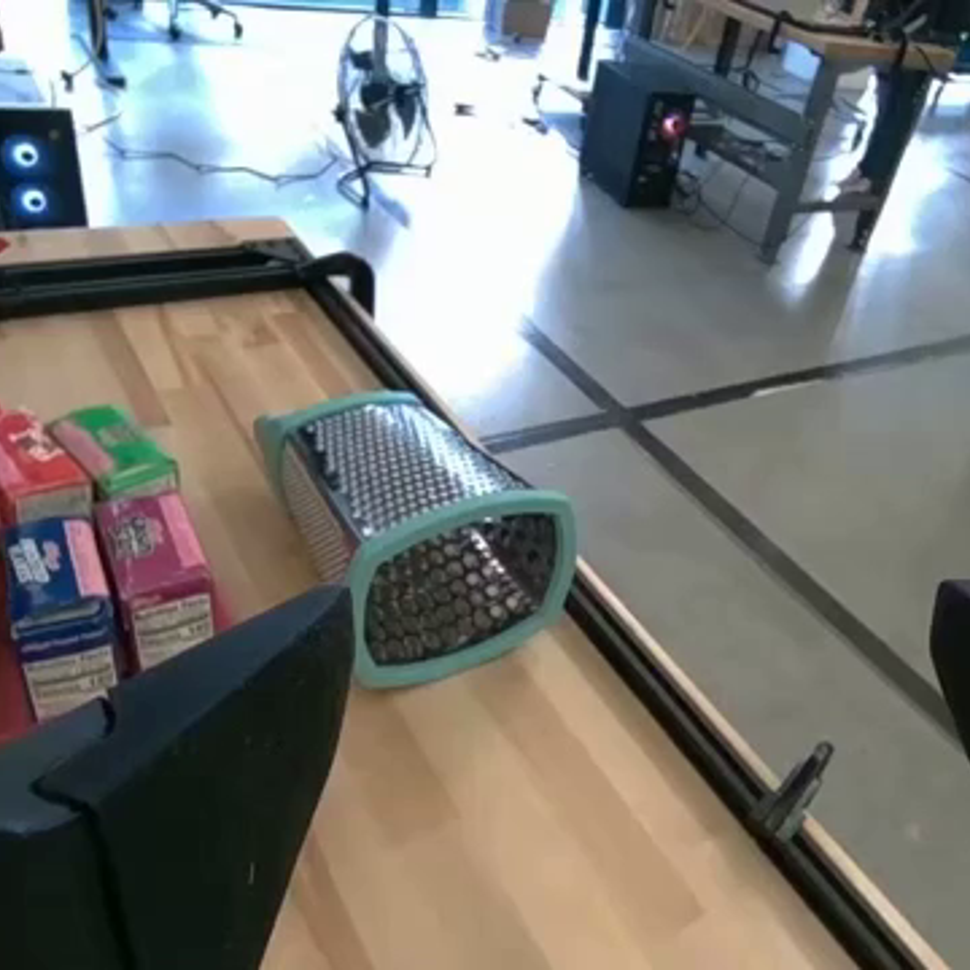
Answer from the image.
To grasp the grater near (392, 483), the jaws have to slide left.
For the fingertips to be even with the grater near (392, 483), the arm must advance 16 inches.
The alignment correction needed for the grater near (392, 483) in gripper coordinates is 5 inches to the left and 5 inches down.
